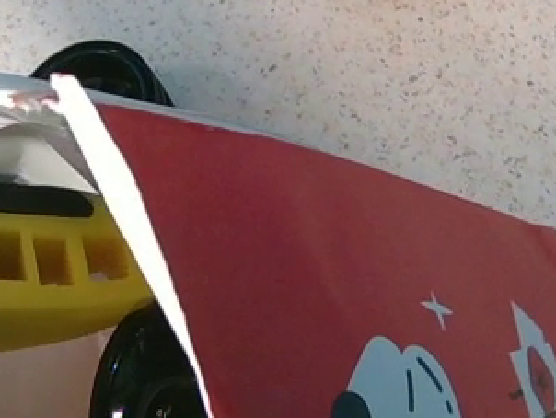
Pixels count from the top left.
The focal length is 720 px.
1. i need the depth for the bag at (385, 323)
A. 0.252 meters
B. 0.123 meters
B.
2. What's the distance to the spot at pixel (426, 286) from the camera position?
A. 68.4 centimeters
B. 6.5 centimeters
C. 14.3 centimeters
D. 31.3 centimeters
C.
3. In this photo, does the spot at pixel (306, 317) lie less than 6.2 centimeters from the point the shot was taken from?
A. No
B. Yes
A.
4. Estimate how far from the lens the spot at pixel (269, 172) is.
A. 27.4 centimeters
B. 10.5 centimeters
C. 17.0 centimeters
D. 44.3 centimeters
B.
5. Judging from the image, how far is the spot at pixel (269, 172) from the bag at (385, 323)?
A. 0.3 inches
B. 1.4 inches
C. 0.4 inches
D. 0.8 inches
B.
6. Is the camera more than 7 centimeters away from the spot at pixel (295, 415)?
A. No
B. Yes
B.
